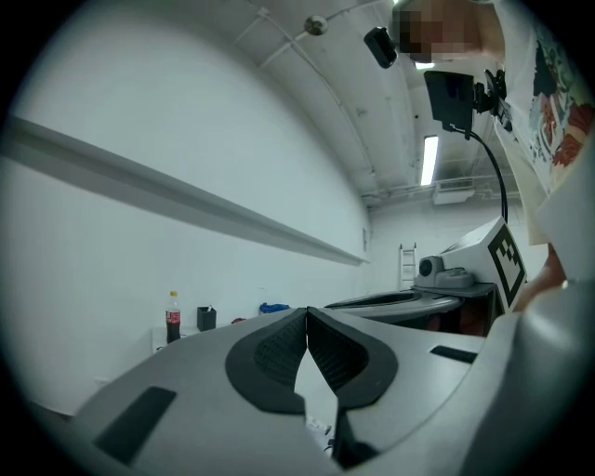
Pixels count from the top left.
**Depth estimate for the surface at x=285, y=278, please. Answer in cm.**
119 cm

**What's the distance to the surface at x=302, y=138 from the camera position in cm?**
134 cm

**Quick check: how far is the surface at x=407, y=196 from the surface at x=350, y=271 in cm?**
244 cm

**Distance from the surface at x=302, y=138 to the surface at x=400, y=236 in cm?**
309 cm

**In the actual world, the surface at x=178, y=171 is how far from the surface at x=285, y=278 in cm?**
105 cm

